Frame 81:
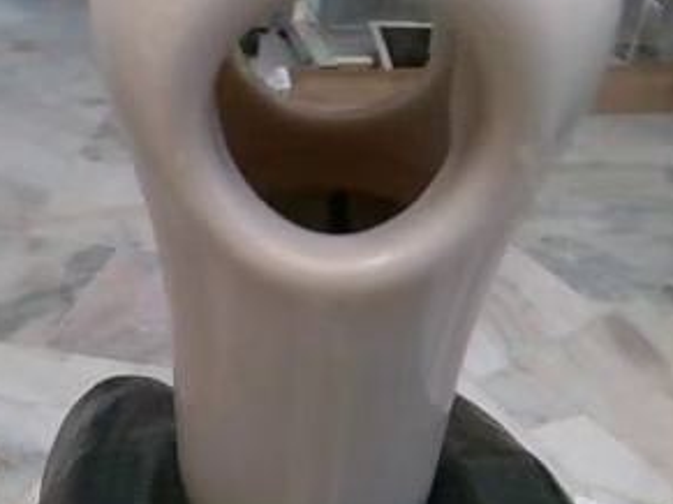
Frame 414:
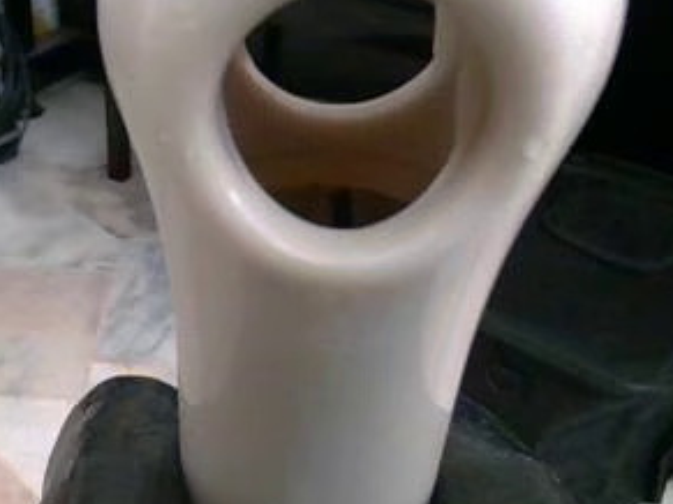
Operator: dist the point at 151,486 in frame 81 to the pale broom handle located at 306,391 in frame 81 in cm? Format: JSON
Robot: {"answer_cm": 1.7}
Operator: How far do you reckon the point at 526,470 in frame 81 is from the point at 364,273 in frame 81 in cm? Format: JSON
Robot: {"answer_cm": 2.7}
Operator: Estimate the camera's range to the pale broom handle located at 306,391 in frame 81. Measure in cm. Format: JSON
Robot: {"answer_cm": 6.2}
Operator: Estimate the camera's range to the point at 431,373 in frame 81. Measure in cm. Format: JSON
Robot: {"answer_cm": 6.6}
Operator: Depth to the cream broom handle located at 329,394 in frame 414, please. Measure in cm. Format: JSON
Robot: {"answer_cm": 6.4}
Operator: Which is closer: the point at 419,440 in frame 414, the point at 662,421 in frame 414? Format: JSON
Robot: {"answer": "point at 419,440 in frame 414"}
